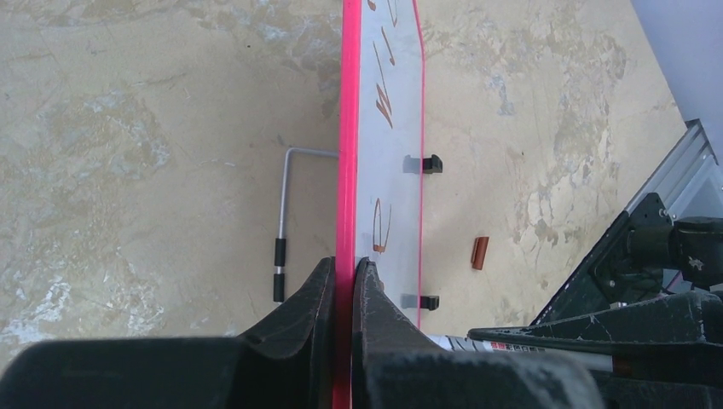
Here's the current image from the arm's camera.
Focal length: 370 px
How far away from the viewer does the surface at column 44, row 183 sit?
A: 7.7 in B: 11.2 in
B
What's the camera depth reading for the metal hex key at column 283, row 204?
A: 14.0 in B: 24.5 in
A
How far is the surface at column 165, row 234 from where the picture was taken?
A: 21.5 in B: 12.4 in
B
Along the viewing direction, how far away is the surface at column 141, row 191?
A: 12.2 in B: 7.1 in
A
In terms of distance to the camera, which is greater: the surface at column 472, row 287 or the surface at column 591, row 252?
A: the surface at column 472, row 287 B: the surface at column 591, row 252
B
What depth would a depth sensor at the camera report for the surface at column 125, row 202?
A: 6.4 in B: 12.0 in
B
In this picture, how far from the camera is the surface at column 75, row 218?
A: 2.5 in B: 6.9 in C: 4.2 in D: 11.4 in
D
